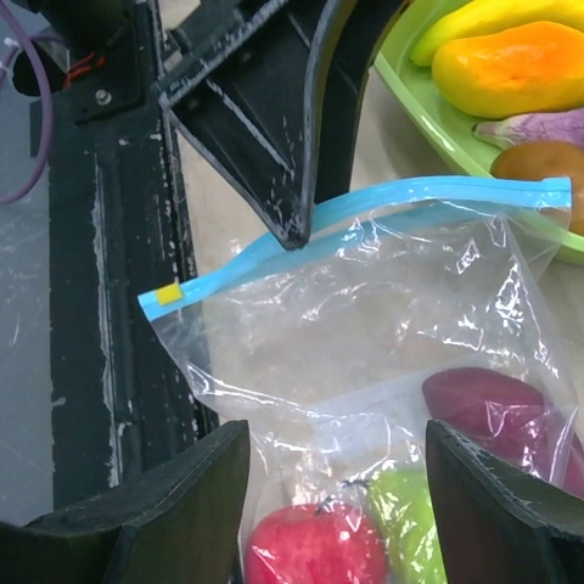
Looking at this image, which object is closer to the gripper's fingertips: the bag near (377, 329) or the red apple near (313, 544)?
The red apple.

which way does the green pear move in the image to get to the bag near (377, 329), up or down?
Up.

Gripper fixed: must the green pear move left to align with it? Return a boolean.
True

